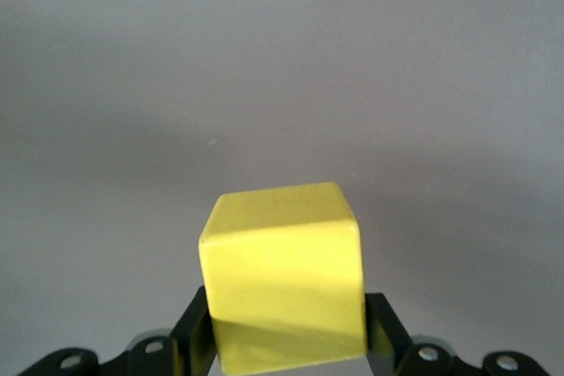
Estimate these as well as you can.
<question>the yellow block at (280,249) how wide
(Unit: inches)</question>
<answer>It measures about 1.9 in.</answer>
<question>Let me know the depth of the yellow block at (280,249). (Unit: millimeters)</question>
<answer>Roughly 127 mm from the viewpoint.</answer>
